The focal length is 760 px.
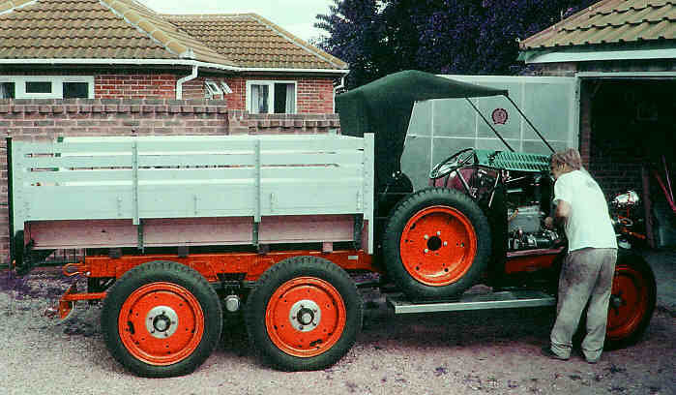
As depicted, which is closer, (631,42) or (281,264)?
(281,264)

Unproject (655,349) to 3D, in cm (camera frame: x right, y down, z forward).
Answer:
(289, 138, 688)

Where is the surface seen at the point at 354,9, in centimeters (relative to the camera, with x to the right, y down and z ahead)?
(63, -721, 2895)

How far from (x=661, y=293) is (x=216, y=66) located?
35.4 ft

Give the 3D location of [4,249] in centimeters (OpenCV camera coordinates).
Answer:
(-442, 69, 1001)

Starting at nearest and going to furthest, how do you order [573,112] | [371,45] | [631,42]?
1. [631,42]
2. [573,112]
3. [371,45]

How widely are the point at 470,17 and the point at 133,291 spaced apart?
21514mm

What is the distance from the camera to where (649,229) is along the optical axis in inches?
437

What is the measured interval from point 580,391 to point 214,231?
3147mm

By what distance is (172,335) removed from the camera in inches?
238

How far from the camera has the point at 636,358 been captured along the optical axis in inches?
261

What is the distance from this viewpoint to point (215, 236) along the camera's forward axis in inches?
244

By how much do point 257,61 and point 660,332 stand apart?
14809 millimetres

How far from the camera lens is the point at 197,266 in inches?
247

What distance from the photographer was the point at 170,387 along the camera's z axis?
5.88 metres

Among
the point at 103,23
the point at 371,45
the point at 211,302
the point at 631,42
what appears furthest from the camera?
the point at 371,45

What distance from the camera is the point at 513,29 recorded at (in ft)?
79.0

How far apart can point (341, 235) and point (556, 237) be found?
212 cm

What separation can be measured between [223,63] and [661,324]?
1247cm

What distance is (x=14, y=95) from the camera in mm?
15156

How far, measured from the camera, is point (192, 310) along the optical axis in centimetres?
605

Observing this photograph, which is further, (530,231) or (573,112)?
(573,112)

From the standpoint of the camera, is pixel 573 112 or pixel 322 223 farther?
pixel 573 112
